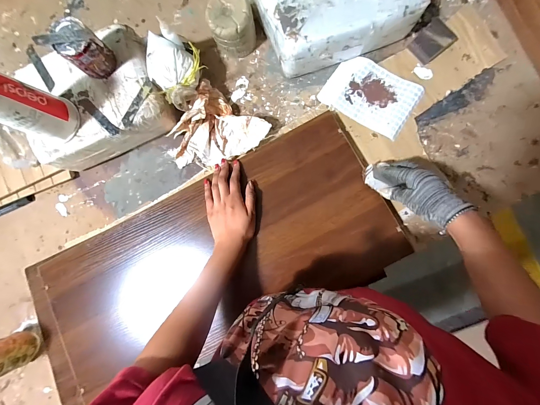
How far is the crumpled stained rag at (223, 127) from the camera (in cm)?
51.3
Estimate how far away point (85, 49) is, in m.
0.393
